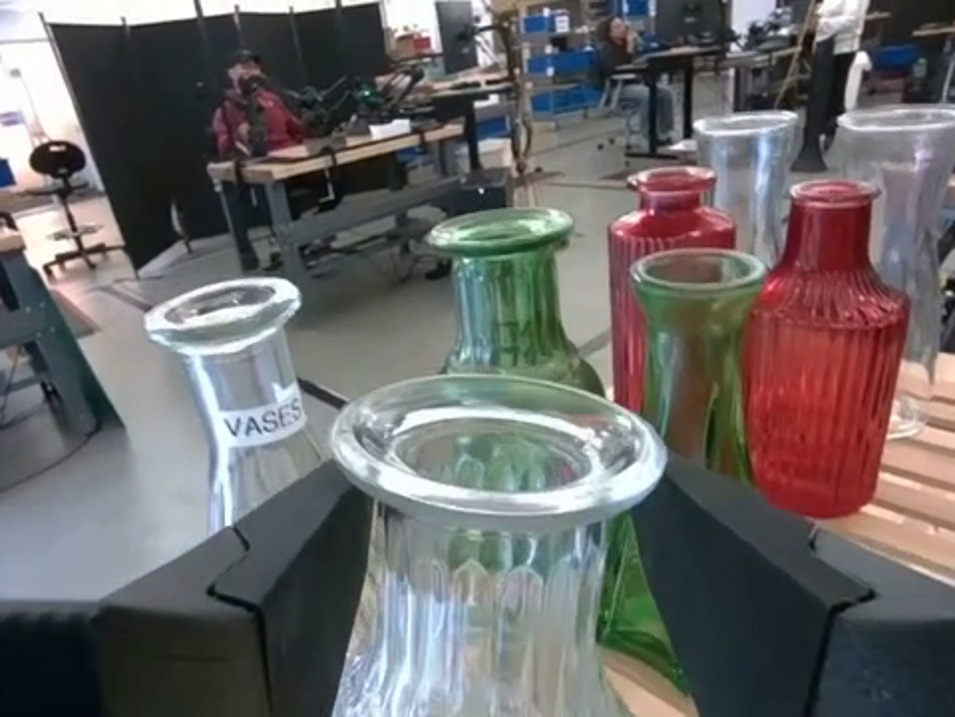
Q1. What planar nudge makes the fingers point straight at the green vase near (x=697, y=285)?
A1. 5.6 cm right / 1.6 cm up

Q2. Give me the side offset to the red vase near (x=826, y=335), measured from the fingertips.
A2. 12.6 cm right

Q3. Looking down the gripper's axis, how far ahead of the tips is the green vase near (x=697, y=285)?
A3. 7.6 cm

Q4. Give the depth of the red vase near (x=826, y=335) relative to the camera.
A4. 23.3 cm

